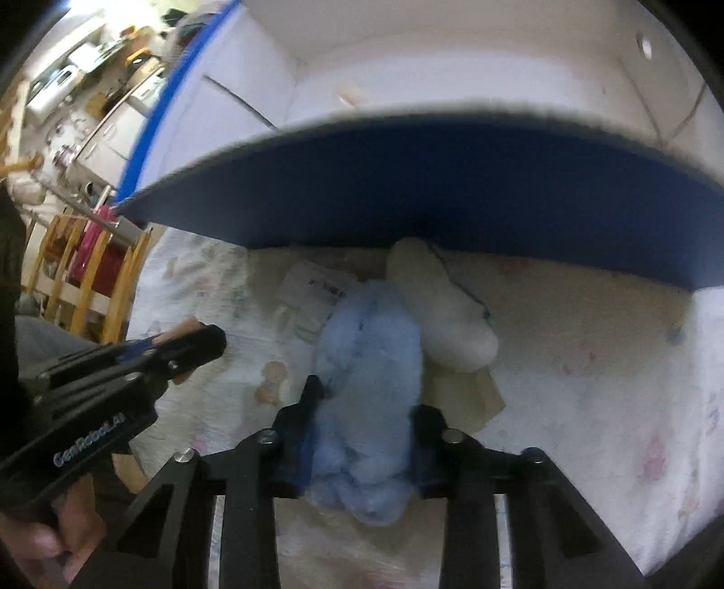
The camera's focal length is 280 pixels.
**How wide does the hand have to open to take the fluffy light-blue plush seen at 368,364?**
3.0 centimeters

**depth of the white plush seen at 458,340**
9.5 centimeters

**At what distance from the camera does the fluffy light-blue plush seen at 368,364 appear?**
9.1 centimeters

**How far is it from the fluffy light-blue plush seen at 368,364 over to the white plush seen at 458,340?**
3.3 centimeters

